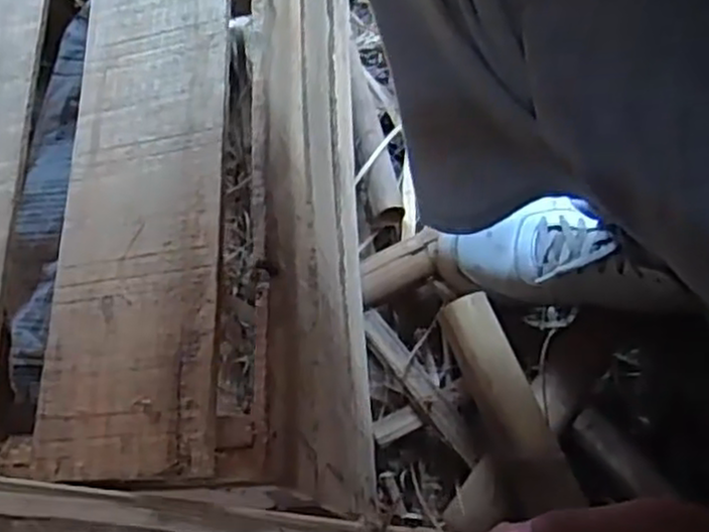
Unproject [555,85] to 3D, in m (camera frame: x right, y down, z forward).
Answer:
(0.090, -0.082, 0.341)

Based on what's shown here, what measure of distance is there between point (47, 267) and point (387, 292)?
0.311 meters

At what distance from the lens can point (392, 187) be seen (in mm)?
785

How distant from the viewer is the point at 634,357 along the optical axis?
2.462ft

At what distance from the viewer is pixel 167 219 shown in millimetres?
386

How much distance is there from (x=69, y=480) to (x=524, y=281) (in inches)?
16.61

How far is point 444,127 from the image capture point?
18.39 inches

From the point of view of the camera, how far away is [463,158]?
49.5cm

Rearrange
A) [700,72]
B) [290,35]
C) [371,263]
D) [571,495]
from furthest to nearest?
[371,263]
[571,495]
[290,35]
[700,72]

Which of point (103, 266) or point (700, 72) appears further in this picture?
point (103, 266)

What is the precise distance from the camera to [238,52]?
90.6cm

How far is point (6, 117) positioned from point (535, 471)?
1.533 ft

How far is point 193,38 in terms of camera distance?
429mm

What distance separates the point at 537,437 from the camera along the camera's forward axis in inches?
24.14

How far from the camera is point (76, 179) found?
410 mm

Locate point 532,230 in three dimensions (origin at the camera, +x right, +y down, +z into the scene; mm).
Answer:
(153, -31, 659)

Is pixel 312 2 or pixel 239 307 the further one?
pixel 239 307

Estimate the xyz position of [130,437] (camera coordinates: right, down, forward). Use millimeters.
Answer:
(-104, 79, 341)

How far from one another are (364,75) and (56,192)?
388 mm

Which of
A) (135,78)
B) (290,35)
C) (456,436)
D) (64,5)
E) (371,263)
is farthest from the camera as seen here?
(64,5)

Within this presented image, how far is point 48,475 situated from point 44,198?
36.1 centimetres

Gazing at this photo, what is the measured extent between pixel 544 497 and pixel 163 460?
0.378 m
